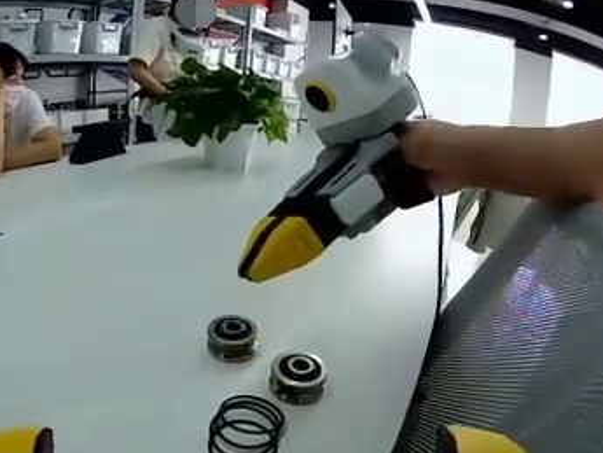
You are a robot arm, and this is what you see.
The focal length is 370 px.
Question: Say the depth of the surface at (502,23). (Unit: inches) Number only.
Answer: 179.3

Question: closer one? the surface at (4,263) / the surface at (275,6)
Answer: surface at (4,263)

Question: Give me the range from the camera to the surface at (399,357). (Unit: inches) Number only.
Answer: 12.1

